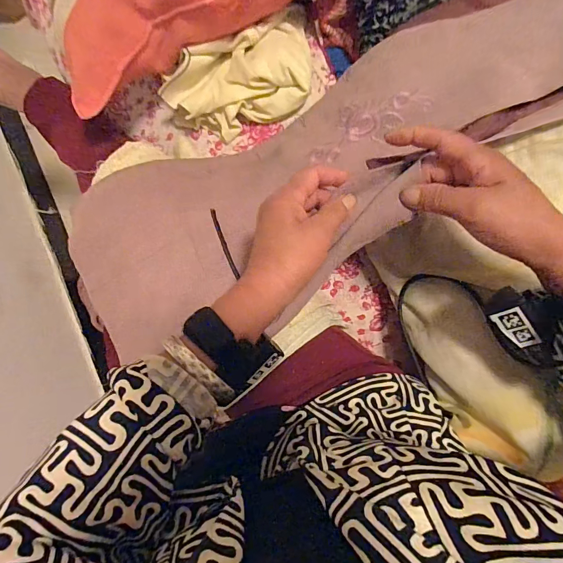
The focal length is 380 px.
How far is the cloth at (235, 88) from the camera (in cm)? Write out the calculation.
Opposite edges: (161, 98), (310, 50)
Actual size ≈ 20.5 cm
Size in the image = √((310 − 161)² + (98 − 50)²) = 157 px
Distance from the camera = focal length × actual size ÷ size in the image = 380 × 20.5 ÷ 157 = 49.6 cm
